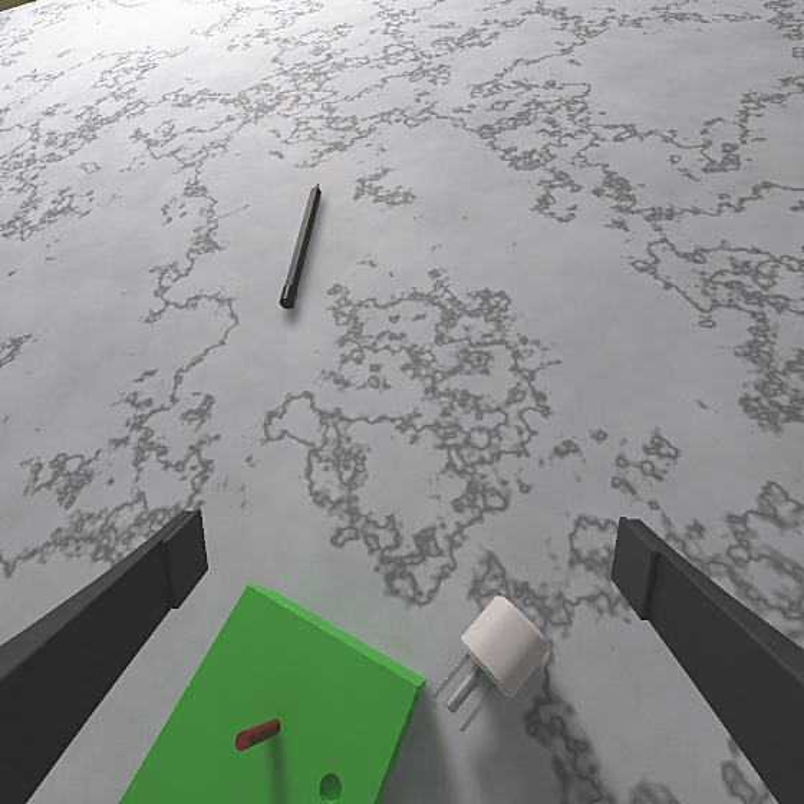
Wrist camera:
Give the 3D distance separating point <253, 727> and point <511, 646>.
88 millimeters

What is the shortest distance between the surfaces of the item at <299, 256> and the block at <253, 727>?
183 millimeters

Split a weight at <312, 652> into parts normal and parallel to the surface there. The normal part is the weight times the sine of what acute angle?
90°

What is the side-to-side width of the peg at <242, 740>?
5 millimeters

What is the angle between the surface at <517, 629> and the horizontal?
0°

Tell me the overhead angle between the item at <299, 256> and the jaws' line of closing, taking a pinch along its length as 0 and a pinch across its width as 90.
88°

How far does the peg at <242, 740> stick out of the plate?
24 millimeters

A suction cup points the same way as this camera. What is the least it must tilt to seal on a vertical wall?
58°

